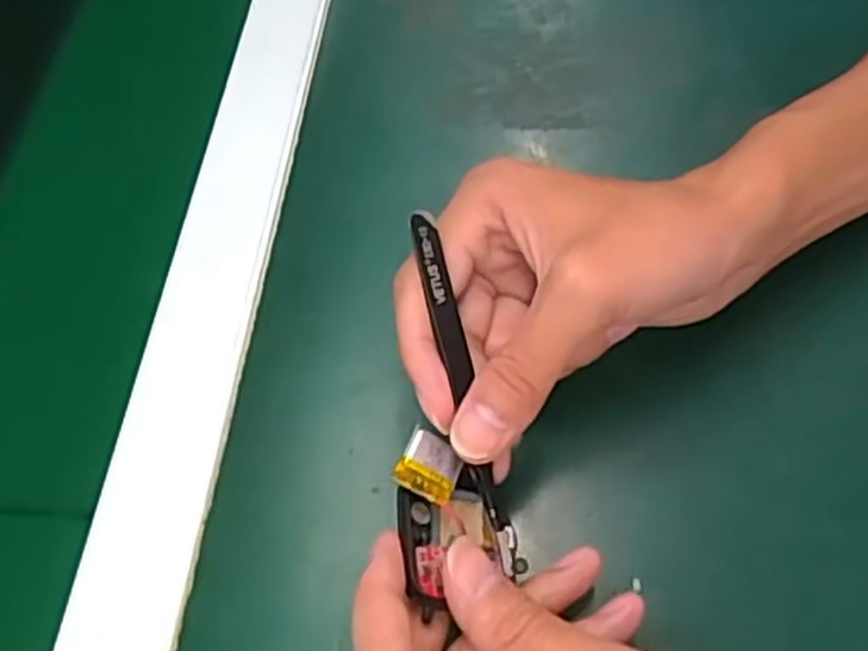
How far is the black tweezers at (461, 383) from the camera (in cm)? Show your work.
Opposite edges: (412, 213), (500, 551)
Physical size parallel to the image plane ≈ 11.4 cm
Size in the image = √((500 - 412)² + (551 - 213)²) = 349 px
Focal length ≈ 860 px
Depth = focal length × physical size / size in the image = 860 × 11.4 / 349 = 28.1 cm
